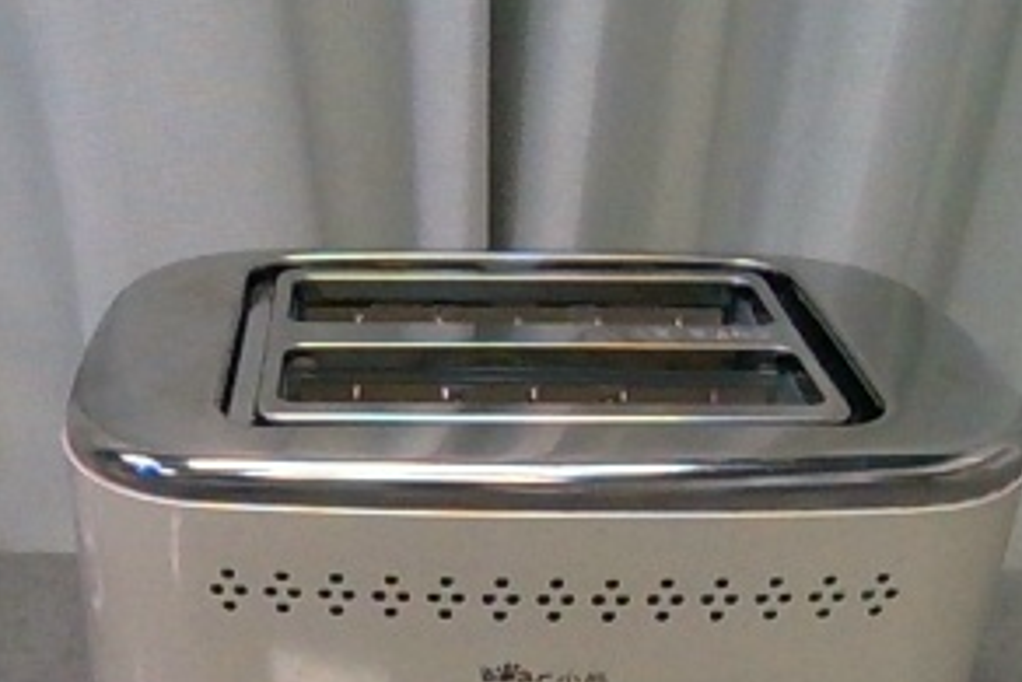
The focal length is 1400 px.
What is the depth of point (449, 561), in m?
0.334
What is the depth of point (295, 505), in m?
0.331
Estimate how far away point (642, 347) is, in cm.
37.9
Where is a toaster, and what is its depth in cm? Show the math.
Pixel: (544, 592)
Endpoints: (88, 602), (980, 621)
Size in the image = √((980 - 88)² + (621 - 602)²) = 892 px
Real size ≈ 22.9 cm
Distance from the camera = focal length × real size / size in the image = 1400 × 22.9 / 892 = 35.9 cm
